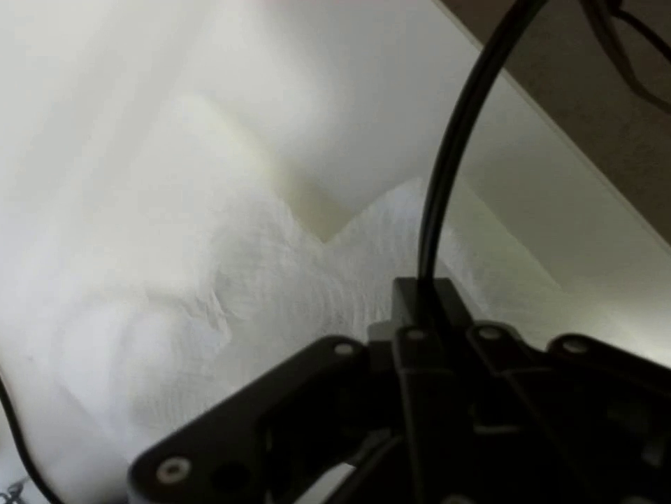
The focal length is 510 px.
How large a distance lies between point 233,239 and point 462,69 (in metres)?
0.167

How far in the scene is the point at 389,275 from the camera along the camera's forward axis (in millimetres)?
284

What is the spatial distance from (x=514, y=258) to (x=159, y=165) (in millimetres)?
224

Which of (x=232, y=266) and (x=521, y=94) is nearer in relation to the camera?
(x=521, y=94)

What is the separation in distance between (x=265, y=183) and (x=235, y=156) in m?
0.024

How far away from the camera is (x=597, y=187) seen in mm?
246

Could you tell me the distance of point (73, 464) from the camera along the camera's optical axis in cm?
46.5

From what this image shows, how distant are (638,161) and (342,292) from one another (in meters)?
0.809

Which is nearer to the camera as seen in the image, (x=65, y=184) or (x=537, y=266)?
(x=537, y=266)

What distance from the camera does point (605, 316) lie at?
0.859ft

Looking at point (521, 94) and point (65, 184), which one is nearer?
point (521, 94)

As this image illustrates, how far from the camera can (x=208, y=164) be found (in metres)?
0.318

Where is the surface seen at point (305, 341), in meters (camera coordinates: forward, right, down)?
(0.317, -0.019, 0.055)

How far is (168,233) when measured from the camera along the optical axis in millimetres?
342

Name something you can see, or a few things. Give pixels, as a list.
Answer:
- cord [443,167]

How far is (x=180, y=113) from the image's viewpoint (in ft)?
1.028

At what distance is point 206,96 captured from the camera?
0.303 m

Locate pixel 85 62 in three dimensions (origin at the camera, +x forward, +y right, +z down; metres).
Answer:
(0.327, -0.160, -0.121)
